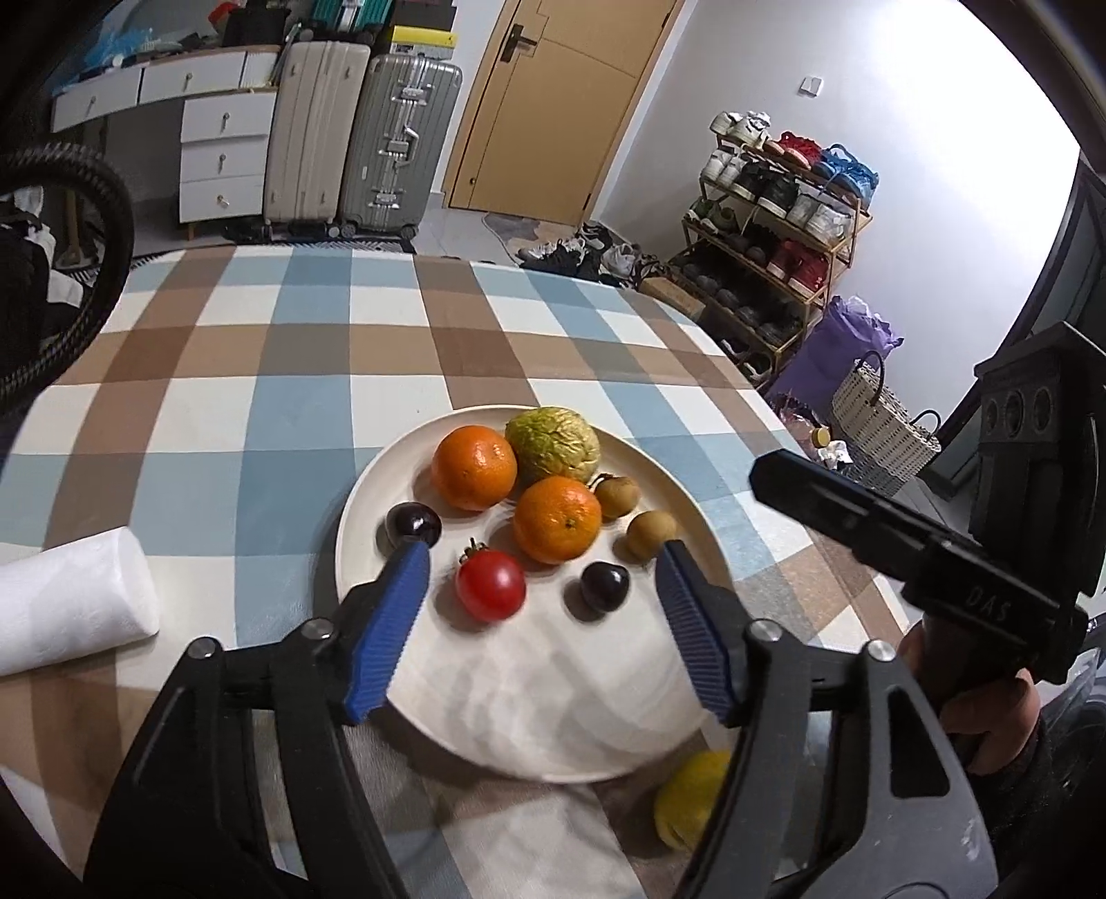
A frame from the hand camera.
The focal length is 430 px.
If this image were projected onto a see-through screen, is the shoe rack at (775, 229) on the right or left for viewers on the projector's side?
Right
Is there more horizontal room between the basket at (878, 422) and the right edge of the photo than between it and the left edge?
No
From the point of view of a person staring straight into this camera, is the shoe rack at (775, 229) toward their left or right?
Left
